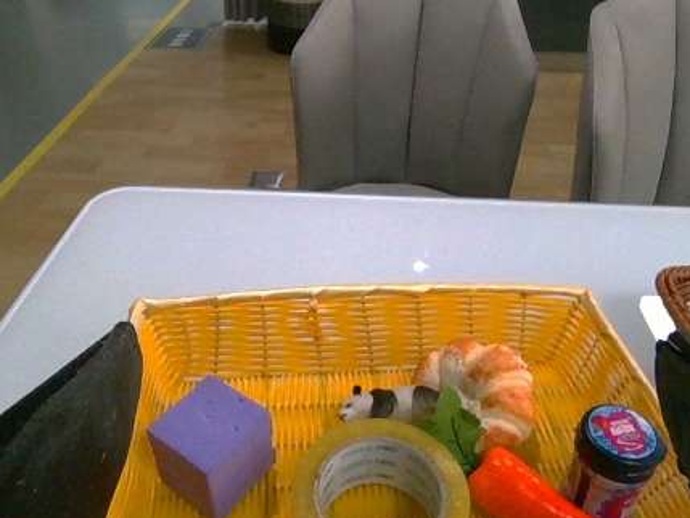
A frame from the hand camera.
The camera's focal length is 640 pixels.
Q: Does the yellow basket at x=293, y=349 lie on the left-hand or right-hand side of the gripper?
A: I'd say left.
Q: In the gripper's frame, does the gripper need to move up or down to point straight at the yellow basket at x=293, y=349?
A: It's down in the gripper's frame.
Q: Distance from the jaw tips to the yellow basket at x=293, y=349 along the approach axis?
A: 32.0 centimeters more.
